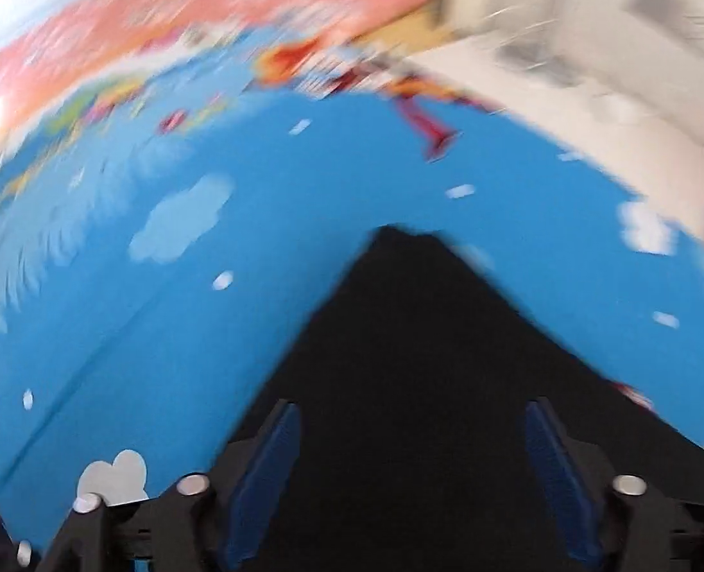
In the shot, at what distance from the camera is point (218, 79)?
0.455 meters

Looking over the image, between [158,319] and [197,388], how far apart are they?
0.062 meters

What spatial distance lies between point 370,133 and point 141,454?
1.084 feet

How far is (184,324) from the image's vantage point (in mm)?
251

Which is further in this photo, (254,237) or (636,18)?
(636,18)

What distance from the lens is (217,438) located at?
0.209 m

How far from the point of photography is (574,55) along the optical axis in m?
0.576

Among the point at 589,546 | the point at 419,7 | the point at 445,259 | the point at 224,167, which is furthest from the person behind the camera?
the point at 419,7

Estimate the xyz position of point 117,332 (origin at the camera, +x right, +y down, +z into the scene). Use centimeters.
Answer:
(-17.1, 3.0, 24.7)

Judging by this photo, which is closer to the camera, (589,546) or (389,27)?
(589,546)

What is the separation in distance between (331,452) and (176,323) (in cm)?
14.0

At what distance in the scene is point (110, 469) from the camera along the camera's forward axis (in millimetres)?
194

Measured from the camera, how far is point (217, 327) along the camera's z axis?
25.0 centimetres

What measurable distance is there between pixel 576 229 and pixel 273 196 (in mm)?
258

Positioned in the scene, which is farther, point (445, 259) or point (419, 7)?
point (419, 7)

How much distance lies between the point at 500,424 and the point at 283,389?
121mm

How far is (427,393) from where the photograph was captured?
0.679ft

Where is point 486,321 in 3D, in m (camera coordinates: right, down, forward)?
(0.083, 0.022, 0.233)

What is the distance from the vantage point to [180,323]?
0.251m

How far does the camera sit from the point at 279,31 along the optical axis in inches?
21.44

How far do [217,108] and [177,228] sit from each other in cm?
19.0

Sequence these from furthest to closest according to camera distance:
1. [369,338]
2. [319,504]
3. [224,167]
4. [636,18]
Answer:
[636,18]
[224,167]
[369,338]
[319,504]

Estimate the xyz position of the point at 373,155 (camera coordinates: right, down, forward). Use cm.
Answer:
(1.7, -11.8, 34.4)
